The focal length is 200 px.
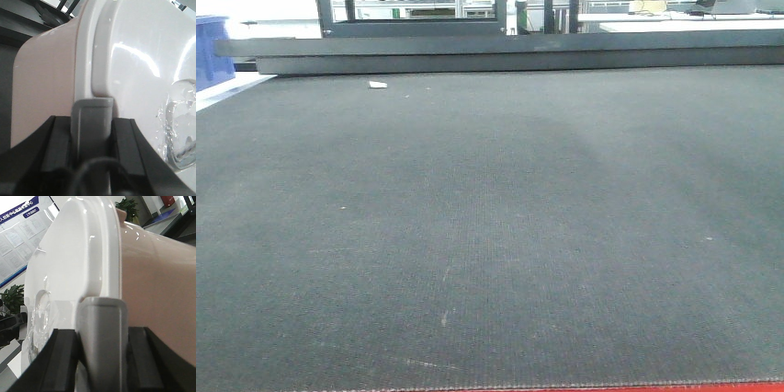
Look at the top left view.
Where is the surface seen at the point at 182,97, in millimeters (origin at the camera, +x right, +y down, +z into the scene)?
(79, -1, 194)

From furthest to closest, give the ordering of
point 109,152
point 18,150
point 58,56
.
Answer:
point 58,56 → point 109,152 → point 18,150

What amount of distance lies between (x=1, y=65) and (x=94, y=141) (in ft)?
2.244

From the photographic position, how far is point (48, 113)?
136 millimetres

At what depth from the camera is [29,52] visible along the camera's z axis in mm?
157

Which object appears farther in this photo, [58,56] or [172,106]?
[172,106]

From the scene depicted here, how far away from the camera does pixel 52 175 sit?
0.073 meters

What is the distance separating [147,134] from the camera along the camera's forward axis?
0.523 ft

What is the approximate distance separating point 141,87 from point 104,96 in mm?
36

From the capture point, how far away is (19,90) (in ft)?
0.543

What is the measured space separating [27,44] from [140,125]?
11.1cm

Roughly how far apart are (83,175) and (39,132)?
0.097 feet

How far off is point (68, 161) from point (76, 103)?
3.0 centimetres

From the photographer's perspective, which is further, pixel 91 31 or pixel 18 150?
pixel 91 31

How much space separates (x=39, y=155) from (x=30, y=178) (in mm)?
11

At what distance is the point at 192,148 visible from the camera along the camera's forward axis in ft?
0.732

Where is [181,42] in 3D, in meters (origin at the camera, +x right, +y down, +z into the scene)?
(0.074, -0.049, 0.183)

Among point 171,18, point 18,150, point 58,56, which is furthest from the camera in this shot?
point 171,18

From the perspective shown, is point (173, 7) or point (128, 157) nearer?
point (128, 157)

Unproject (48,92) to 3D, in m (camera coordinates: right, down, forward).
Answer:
(-0.034, -0.003, 0.134)

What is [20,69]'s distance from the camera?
16.6 centimetres

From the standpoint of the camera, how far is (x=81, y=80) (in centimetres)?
11.6

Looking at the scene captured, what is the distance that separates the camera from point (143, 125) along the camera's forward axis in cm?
15.3
